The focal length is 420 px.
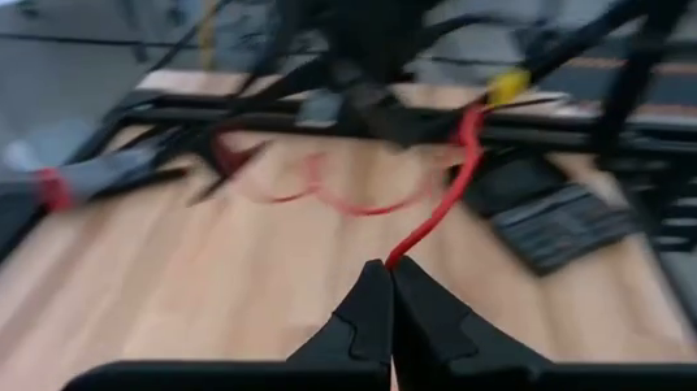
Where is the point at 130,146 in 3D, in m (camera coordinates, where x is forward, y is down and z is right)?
(0.619, -0.072, -0.319)

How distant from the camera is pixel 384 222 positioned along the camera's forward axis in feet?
1.702

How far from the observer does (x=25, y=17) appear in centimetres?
316.5

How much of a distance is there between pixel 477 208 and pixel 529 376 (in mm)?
502

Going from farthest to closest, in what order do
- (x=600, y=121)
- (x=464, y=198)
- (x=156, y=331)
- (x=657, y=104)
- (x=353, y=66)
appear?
(x=657, y=104)
(x=600, y=121)
(x=464, y=198)
(x=156, y=331)
(x=353, y=66)

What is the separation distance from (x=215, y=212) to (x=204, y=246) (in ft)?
0.183

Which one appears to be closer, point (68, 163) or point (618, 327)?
point (618, 327)

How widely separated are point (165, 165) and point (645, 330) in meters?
0.611

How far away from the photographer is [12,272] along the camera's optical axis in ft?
1.511

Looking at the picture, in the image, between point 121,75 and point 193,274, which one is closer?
point 193,274

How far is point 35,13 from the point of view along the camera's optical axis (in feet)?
10.622

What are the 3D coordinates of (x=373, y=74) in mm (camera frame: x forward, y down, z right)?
(267, -76, 16)

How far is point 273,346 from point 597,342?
1.023ft

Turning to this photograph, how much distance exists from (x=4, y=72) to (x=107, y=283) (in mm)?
2870

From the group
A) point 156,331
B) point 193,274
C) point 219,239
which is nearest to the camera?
point 156,331

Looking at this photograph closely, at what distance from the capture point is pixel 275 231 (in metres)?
0.507

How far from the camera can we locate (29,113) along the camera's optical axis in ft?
7.174

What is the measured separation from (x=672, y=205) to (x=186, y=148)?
0.749m

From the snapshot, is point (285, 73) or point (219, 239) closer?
point (285, 73)

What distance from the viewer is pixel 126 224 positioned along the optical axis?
0.516 meters

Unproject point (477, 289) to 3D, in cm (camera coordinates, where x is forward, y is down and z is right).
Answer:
(44.5, 10.0, 13.8)

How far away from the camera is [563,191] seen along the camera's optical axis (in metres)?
0.530

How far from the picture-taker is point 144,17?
9.327 feet
